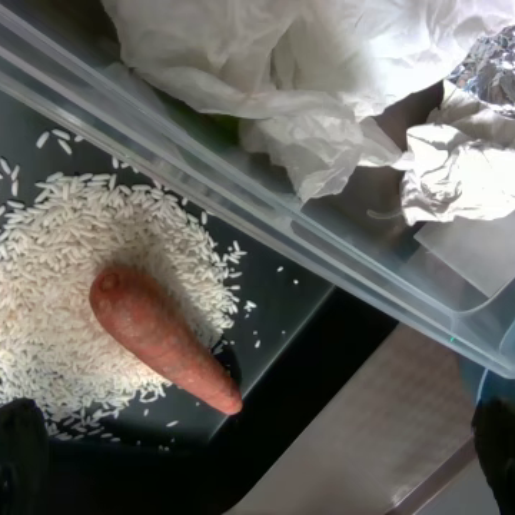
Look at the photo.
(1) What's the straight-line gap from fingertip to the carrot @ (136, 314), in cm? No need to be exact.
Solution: Close to 10 cm.
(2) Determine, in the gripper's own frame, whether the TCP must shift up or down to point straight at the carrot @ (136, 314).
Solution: It's down.
